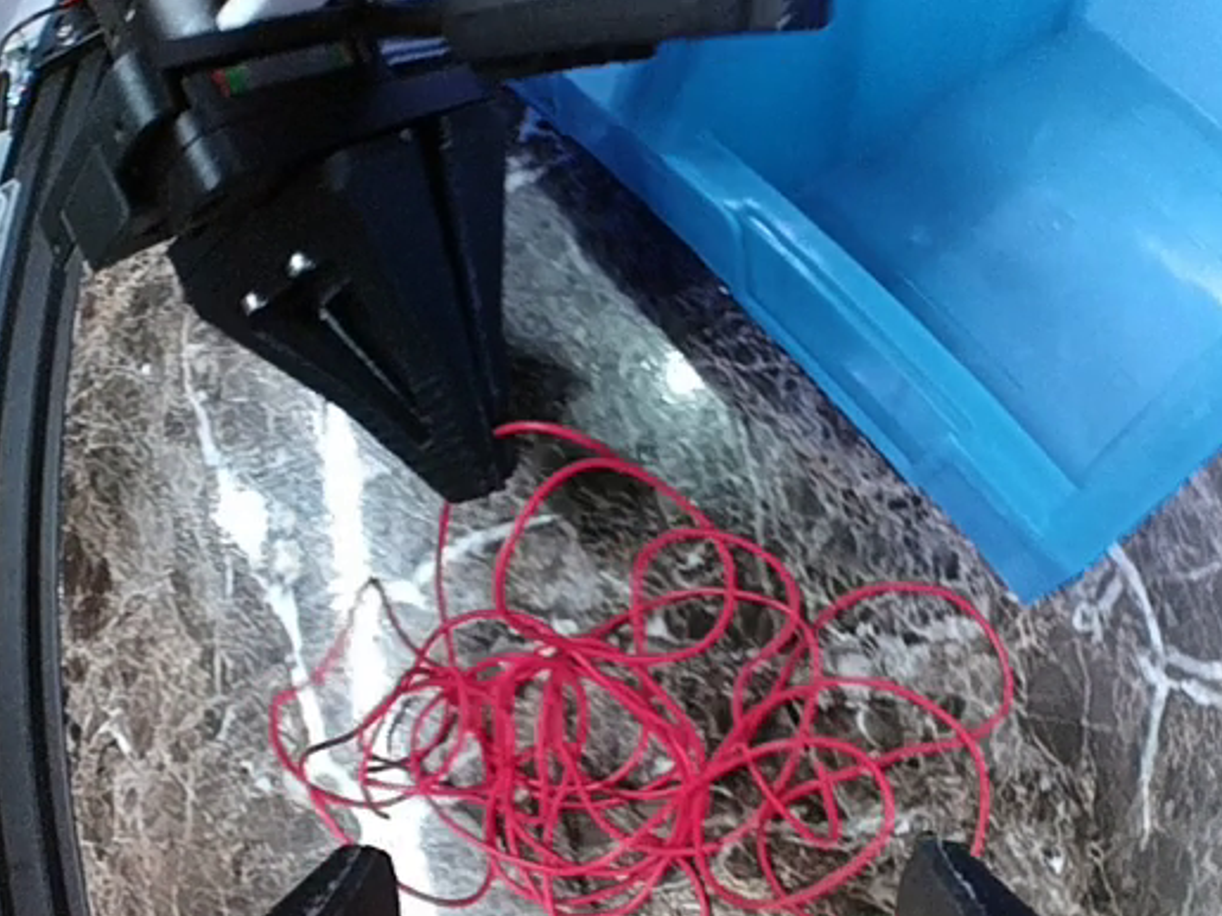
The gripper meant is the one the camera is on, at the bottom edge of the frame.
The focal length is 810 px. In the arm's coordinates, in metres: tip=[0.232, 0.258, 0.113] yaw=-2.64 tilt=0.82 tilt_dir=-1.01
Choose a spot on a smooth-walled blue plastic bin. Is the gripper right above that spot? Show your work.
Smooth-walled blue plastic bin: pixel (1085, 174)
Where the gripper would land: (676, 838)
Offset right in the picture: about 0.150 m
Offset up in the picture: about 0.202 m
Picture right, in the arm's axes = (cos(yaw), sin(yaw)) = (cos(-2.64), sin(-2.64)) = (-0.877, -0.481)
Picture up, in the arm's axes = (-sin(yaw), cos(yaw)) = (0.481, -0.877)
Move = offset right * picture right + offset up * picture up = 0.150 * (-0.877, -0.481) + 0.202 * (0.481, -0.877) = (-0.034, -0.249) m
Target = tip + move = (0.232, 0.258) + (-0.034, -0.249) = (0.198, 0.009) m
Distance to move = sqrt((-0.034)^2 + (-0.249)^2) = 0.251 m
Lined up (within 0.02 m)? 0.251 >= 0.02, so no
